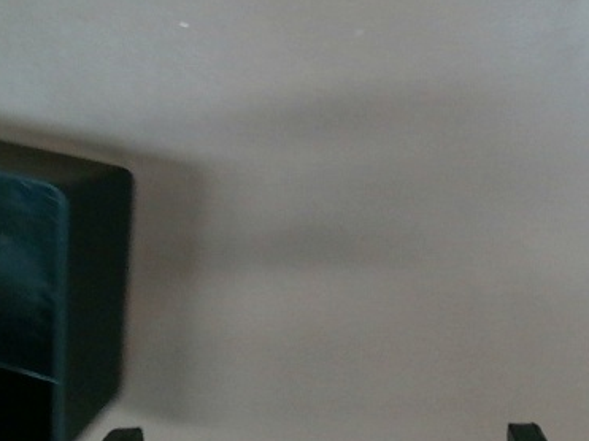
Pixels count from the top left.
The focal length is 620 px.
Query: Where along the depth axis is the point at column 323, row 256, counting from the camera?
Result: 19.5 in
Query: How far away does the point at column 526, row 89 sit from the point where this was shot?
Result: 16.3 in
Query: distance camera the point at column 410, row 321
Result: 19.1 in
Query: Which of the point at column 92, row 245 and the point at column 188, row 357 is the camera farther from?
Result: the point at column 188, row 357
